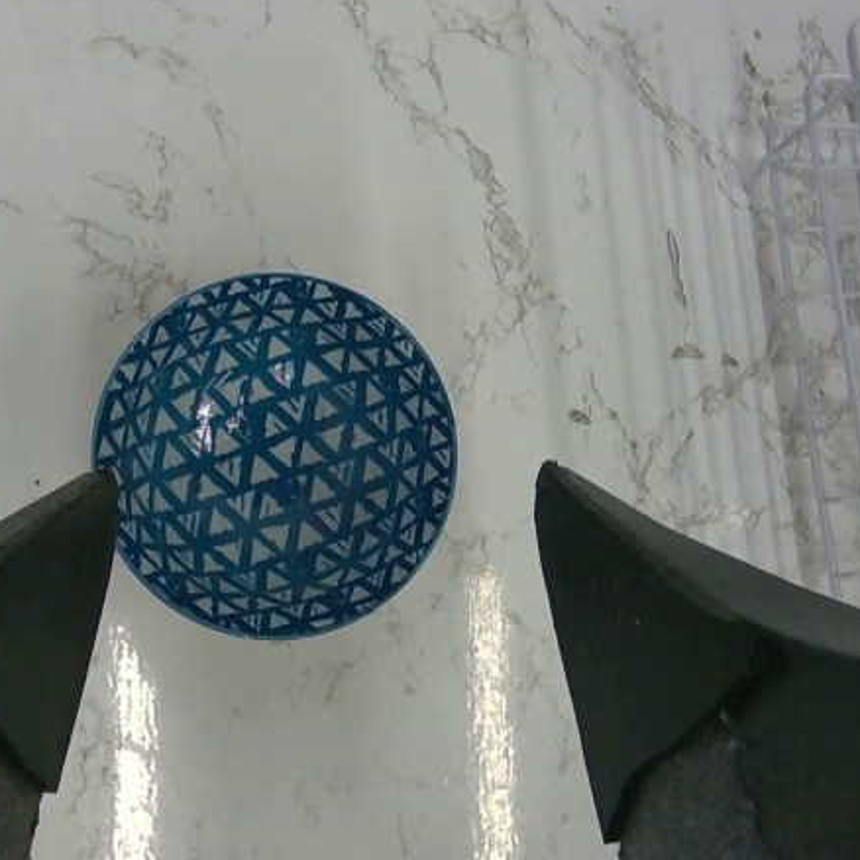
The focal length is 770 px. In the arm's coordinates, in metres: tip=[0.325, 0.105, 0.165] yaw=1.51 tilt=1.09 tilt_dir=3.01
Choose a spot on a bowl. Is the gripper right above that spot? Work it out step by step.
Bowl: pixel (275, 452)
Where the gripper would land: (276, 517)
Offset right in the image: about 0.001 m
Offset up in the image: about 0.024 m
Image right, in the arm's axes = (cos(yaw), sin(yaw)) = (cos(1.51), sin(1.51)) = (0.061, 0.998)
Image up, in the arm's axes = (-sin(yaw), cos(yaw)) = (-0.998, 0.061)
Move = offset right * image right + offset up * image up = 0.001 * (0.061, 0.998) + 0.024 * (-0.998, 0.061) = (-0.024, 0.002) m
Target = tip + move = (0.325, 0.105) + (-0.024, 0.002) = (0.301, 0.107) m
Distance to move = sqrt((-0.024)^2 + 0.002^2) = 0.024 m
Lined up (within 0.02 m)? 0.024 >= 0.02, so no
